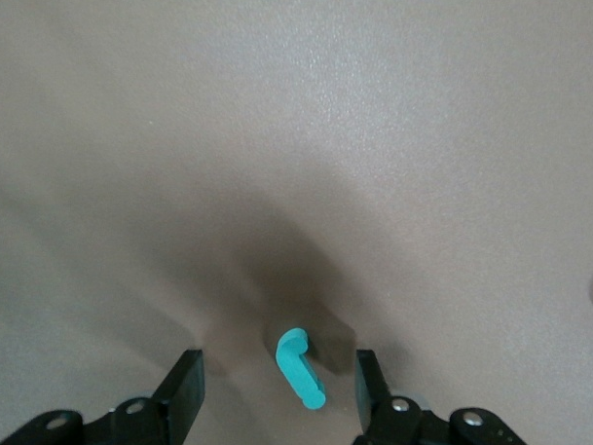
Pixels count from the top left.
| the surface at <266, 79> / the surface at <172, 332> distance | 4.2 in |
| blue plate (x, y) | not found |
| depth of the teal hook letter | 6.0 in |
